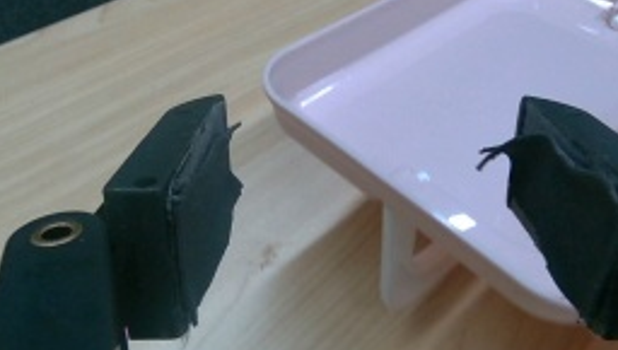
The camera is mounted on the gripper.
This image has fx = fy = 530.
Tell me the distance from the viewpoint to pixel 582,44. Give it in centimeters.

27.5 centimeters, roughly.

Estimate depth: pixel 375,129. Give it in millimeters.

Close to 235 millimeters.

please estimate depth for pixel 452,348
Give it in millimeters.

It's about 258 millimeters away.

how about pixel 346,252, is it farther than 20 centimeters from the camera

Yes

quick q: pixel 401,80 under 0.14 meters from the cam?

No

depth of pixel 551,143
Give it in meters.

Maybe 0.091 meters.

